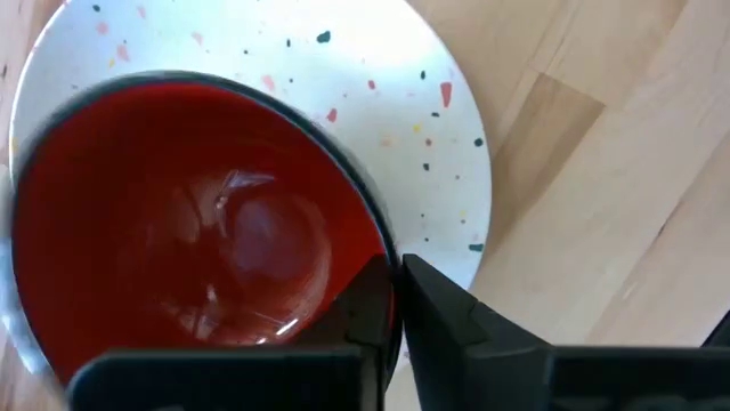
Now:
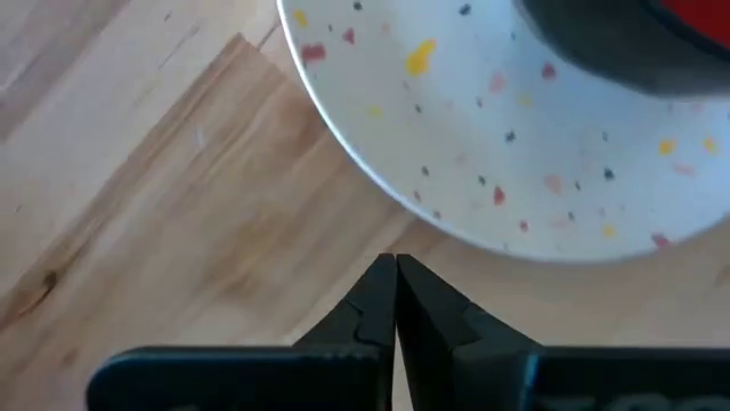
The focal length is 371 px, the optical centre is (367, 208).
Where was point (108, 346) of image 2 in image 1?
out of view
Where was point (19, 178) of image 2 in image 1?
out of view
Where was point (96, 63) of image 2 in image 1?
out of view
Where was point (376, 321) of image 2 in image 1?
on the gripper
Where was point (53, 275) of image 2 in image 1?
out of view
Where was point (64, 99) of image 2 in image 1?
out of view
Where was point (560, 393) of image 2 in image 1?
on the gripper
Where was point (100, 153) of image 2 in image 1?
out of view
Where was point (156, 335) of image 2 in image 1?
out of view
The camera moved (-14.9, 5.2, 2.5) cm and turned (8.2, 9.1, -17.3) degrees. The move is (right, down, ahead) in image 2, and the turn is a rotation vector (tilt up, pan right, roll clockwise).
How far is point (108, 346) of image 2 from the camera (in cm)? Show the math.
In image 1: out of view, so can't triangulate
Depth by eye ≈ 13.3 cm
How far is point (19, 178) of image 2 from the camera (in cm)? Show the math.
In image 1: out of view, so can't triangulate
Depth by eye ≈ 12.5 cm
